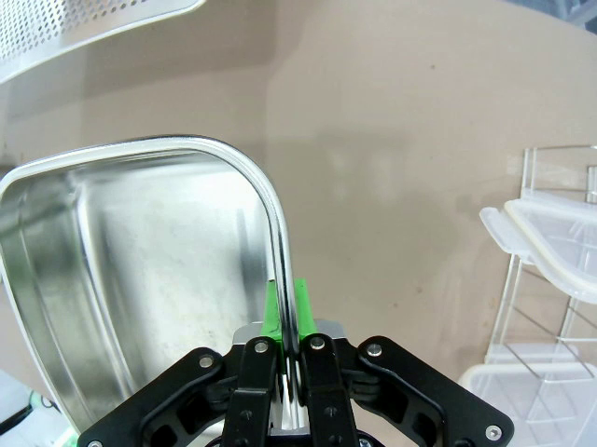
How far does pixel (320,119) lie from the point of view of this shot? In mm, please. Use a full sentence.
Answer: Looking through the camera, pixel (320,119) is about 297 millimeters away.
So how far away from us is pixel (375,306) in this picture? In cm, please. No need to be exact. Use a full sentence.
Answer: From the lens, pixel (375,306) is about 31 centimeters away.
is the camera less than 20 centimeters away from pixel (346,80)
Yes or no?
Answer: No
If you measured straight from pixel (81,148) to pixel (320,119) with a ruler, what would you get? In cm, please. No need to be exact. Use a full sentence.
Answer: A straight line from pixel (81,148) to pixel (320,119) would be 28 centimeters long.
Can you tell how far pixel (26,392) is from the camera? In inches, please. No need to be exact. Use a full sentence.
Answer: The z-distance from the camera to pixel (26,392) is 21 inches.
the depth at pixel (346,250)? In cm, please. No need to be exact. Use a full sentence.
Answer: The z-distance from the camera to pixel (346,250) is 31 centimeters.
